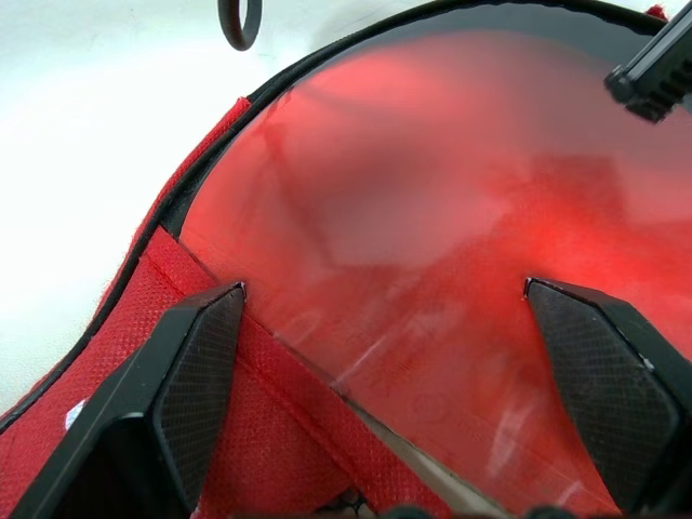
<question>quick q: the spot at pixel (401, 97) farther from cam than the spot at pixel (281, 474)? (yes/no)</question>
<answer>yes</answer>
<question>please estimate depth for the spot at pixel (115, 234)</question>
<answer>12.5 centimeters</answer>
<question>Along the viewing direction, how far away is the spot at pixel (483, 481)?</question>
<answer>8.6 centimeters</answer>
